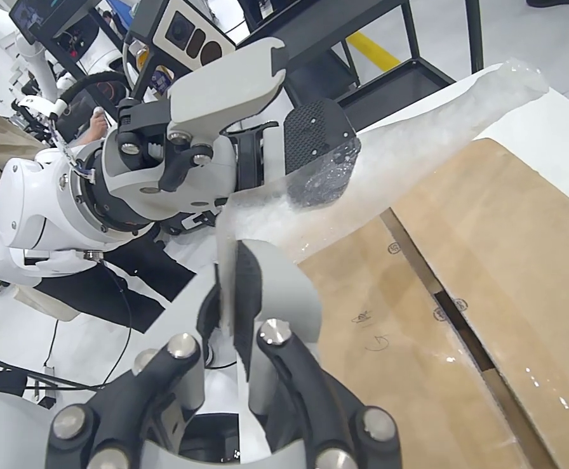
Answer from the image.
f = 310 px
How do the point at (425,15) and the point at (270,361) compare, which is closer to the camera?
The point at (270,361)
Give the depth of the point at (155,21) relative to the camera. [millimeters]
164 mm
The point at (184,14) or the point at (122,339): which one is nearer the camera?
The point at (184,14)
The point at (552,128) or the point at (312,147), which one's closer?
The point at (312,147)
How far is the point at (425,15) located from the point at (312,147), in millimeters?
1843 mm
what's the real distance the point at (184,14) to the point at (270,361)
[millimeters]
198 mm
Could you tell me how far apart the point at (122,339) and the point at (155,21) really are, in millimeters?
1411 mm
